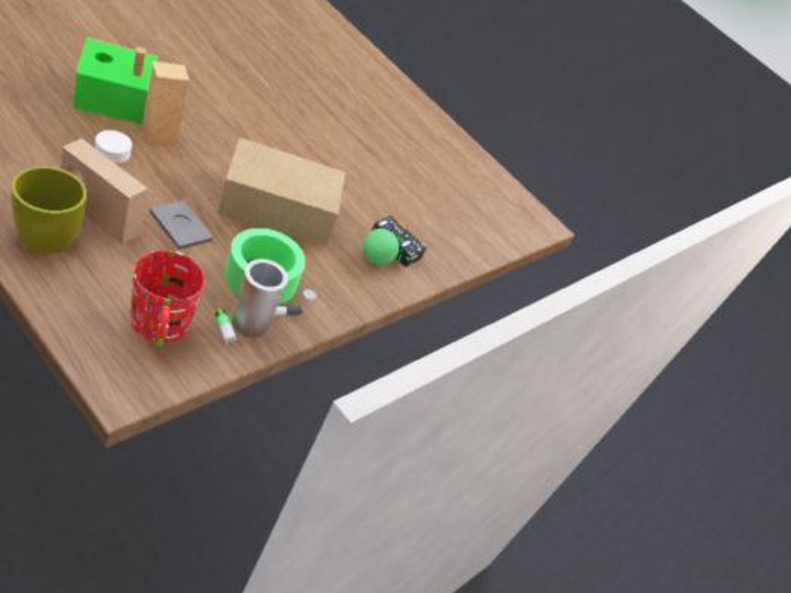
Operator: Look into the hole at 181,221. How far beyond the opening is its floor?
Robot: 0.4 cm.
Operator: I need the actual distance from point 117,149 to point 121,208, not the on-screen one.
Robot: 16.8 cm.
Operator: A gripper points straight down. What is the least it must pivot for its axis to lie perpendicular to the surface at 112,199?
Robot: 90 deg.
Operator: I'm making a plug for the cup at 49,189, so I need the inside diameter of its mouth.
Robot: 7.7 cm.
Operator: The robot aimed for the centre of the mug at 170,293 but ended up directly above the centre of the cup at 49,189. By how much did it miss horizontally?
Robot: 18.9 cm.
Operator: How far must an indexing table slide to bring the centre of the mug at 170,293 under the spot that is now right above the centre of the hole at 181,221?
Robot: 18.4 cm.
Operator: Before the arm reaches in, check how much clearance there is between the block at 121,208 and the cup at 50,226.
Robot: 2.5 cm.
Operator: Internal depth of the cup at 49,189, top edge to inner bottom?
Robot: 7.8 cm.
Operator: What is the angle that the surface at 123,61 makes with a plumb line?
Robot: 90 deg.
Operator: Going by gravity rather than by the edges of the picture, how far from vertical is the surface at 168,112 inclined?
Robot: 0 deg.
